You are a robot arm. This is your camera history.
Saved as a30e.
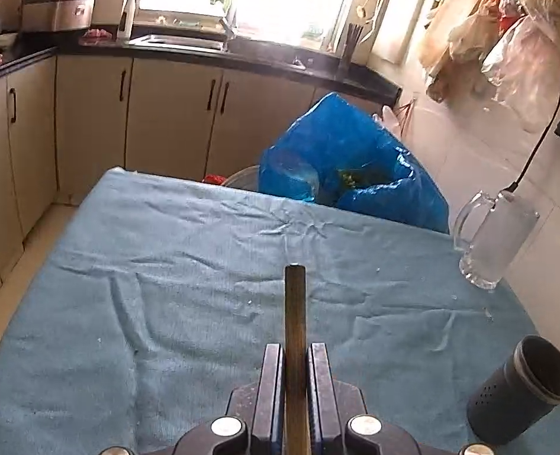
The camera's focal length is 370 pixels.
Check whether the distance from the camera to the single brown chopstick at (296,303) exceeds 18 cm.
nope
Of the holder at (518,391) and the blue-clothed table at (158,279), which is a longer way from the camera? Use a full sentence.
Between the holder at (518,391) and the blue-clothed table at (158,279), the more distant from the lens is the blue-clothed table.
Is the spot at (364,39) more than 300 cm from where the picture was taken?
nope
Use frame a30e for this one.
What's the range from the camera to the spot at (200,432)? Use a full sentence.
The camera sees the spot at (200,432) at a depth of 7.5 cm.
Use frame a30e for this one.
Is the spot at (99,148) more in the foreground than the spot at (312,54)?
yep
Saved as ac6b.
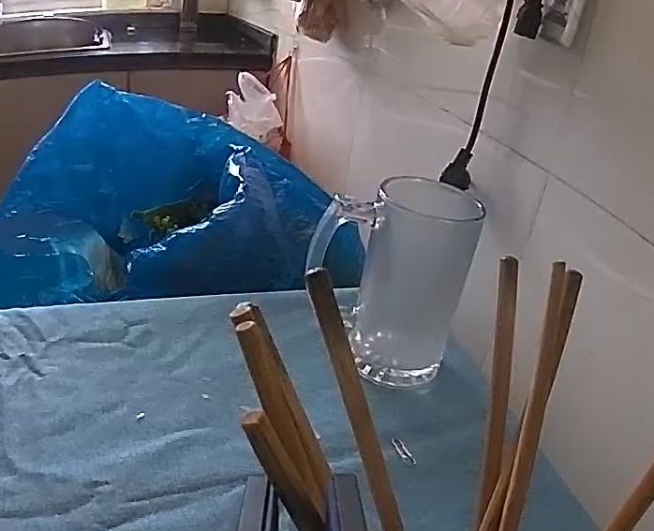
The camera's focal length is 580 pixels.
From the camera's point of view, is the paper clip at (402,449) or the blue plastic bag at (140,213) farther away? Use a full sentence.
As for the blue plastic bag at (140,213) and the paper clip at (402,449), the farther away is the blue plastic bag.
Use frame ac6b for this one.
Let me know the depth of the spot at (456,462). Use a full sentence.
The distance from the camera to the spot at (456,462) is 38.3 cm.
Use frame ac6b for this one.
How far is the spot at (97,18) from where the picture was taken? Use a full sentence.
Seen from the camera, the spot at (97,18) lies at a depth of 157.5 cm.
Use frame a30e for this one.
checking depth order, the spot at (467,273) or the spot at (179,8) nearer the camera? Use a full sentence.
Comparing the spot at (467,273) with the spot at (179,8), the nearer to the camera is the spot at (467,273).
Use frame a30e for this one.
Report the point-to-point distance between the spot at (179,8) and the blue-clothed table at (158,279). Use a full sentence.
The vector from the spot at (179,8) to the blue-clothed table at (158,279) has a length of 185.7 cm.
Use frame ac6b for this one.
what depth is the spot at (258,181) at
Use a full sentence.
The range from the camera to the spot at (258,181) is 62.4 cm.
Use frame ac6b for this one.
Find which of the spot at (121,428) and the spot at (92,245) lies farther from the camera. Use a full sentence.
As for the spot at (121,428) and the spot at (92,245), the farther away is the spot at (92,245).
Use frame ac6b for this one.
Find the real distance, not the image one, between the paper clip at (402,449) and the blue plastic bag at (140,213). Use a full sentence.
The distance of the paper clip at (402,449) from the blue plastic bag at (140,213) is about 50.2 cm.
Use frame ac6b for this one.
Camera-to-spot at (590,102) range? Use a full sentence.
From where the picture was taken, the spot at (590,102) is about 48.4 cm away.
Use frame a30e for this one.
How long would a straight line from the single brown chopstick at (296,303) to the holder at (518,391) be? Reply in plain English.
Straight-line distance, the single brown chopstick at (296,303) to the holder at (518,391): 28.1 cm.
